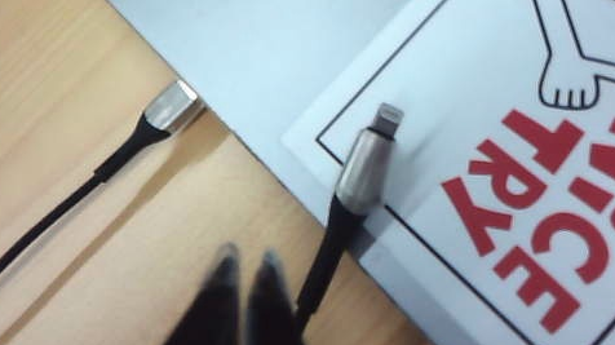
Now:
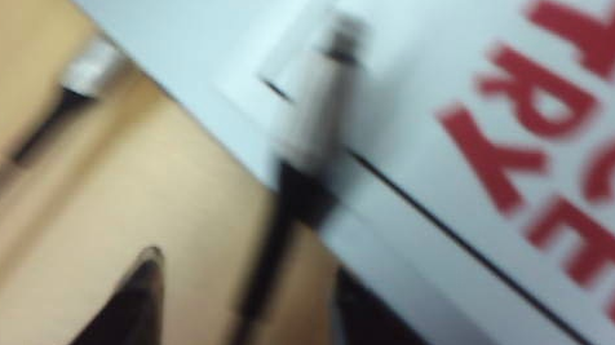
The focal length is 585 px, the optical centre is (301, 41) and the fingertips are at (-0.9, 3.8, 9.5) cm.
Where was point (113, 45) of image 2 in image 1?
[188, 93]
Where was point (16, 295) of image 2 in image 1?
[89, 285]
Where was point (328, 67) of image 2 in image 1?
[377, 142]
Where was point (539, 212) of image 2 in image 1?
[504, 256]
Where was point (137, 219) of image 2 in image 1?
[194, 232]
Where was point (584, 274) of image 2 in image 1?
[530, 298]
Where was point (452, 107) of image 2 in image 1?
[453, 180]
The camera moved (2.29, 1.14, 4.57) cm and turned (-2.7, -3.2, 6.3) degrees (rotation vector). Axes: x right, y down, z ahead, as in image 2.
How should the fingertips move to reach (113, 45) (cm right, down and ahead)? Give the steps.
Match in image 1: (188, 93)
Lens distortion: small
Without the rotation = (188, 93) rotated by (2.7, 3.2, -6.3) degrees = (227, 75)
Shift in x = 227 - 113 = 114 px
Pixels from centre = 227 - 301 = -74 px
Depth = (focal length · move right - pixels from centre · move ahead) / shift = (585 · 2.29 - (-74) · 4.57) / 114 = (1339.65 - (-338.18)) / 114 = 1677.83 / 114 = 14.7 cm
Right of the camera = (x - centre x) · depth / focal length = (113 - 301) · 14.7 / 585 = -4.7 cm
Down from the camera = (y - centre y) · depth / focal length = (45 - 41) · 14.7 / 585 = 0.1 cm
From the fingertips = (right, down, depth) - fingertips = (-4.7, 0.1, 14.7) - (-0.9, 3.8, 9.5) = (-3.8, -3.7, 5.2) cm
Between the fingers? no
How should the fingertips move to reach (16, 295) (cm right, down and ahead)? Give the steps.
Match in image 1: (89, 285)
Lens distortion: small
Without the rotation = (89, 285) rotated by (2.7, 3.2, -6.3) degrees = (154, 269)
Shift in x = 154 - 16 = 138 px
Pixels from centre = 154 - 301 = -147 px
Depth = (focal length · move right - pixels from centre · move ahead) / shift = (585 · 2.29 - (-147) · 4.57) / 138 = (1339.65 - (-671.79)) / 138 = 2011.44 / 138 = 14.6 cm
Right of the camera = (x - centre x) · depth / focal length = (16 - 301) · 14.6 / 585 = -7.1 cm
Down from the camera = (y - centre y) · depth / focal length = (295 - 41) · 14.6 / 585 = 6.3 cm
From the fingertips = (right, down, depth) - fingertips = (-7.1, 6.3, 14.6) - (-0.9, 3.8, 9.5) = (-6.2, 2.5, 5.1) cm
Between the fingers? no
